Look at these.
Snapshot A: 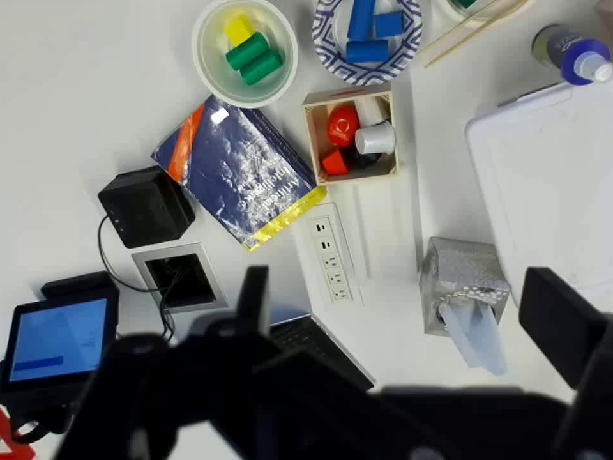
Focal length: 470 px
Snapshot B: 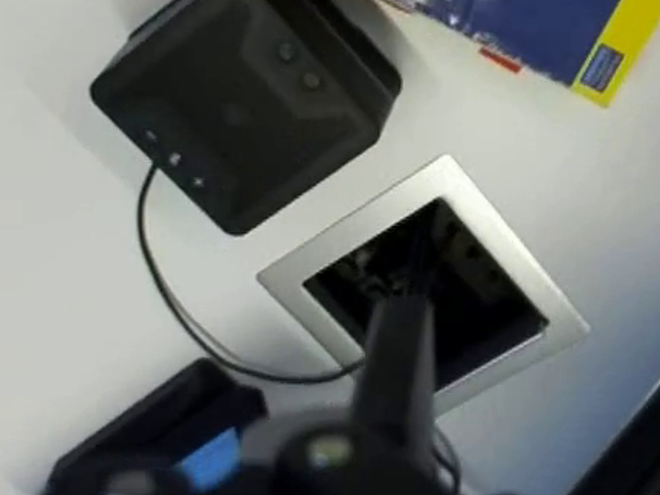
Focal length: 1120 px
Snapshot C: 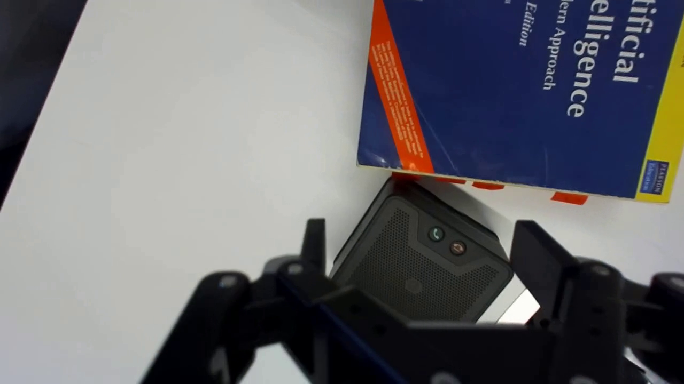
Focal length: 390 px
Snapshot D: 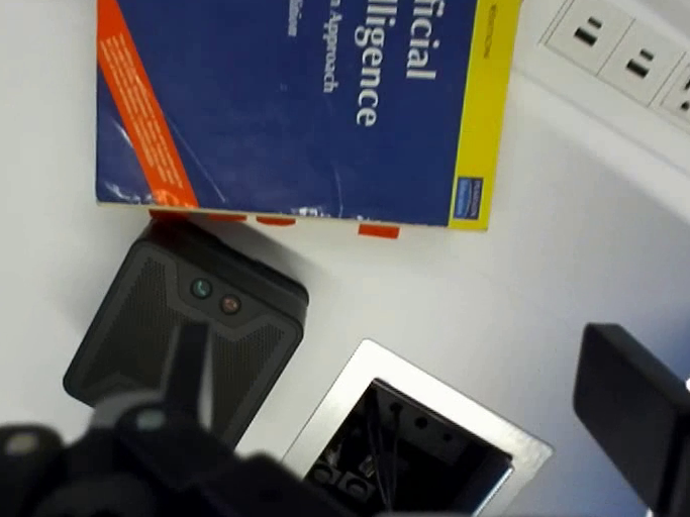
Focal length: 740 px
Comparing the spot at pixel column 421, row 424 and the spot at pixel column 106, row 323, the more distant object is the spot at pixel column 421, row 424.
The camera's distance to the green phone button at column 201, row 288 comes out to 451 mm.
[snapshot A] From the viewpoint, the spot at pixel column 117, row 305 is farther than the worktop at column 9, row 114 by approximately 141 mm.
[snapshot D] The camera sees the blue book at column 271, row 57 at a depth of 443 mm.
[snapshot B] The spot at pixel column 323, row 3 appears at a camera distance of 650 mm.
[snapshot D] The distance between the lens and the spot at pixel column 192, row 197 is 458 mm.
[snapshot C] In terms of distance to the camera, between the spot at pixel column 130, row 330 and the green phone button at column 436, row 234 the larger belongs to the spot at pixel column 130, row 330.
